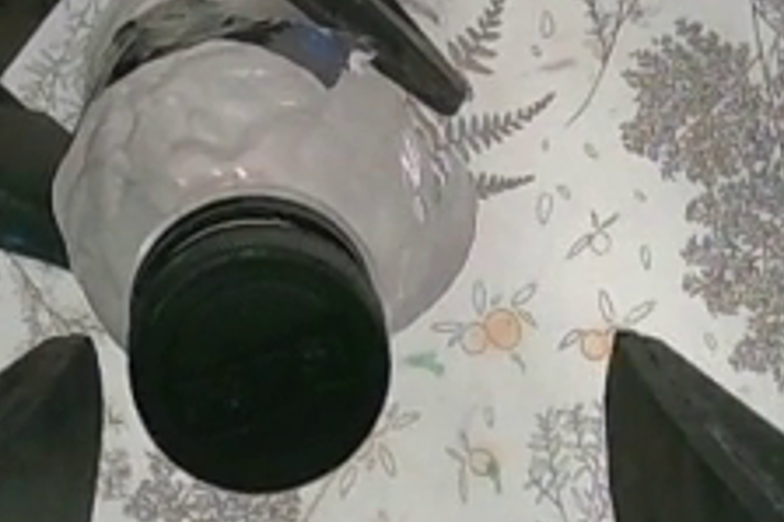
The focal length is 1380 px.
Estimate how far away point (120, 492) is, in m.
0.465
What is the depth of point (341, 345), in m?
0.155
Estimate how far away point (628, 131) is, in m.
0.443
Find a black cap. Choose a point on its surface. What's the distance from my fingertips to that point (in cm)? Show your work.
Where the fingertips would meet: pixel (352, 364), depth ≈ 14.9 cm
Black cap: pixel (260, 320), depth ≈ 15.3 cm
Ahead = object depth - fingertip depth = 15.3 - 14.9 = 0.4 cm
Right of the fingertips ≈ -1.0 cm
Down from the fingertips ≈ -0.4 cm
Distance = √(ahead² + right² + down²) = √(0.4² + (-1.0)² + (-0.4)²) = 1.1 cm
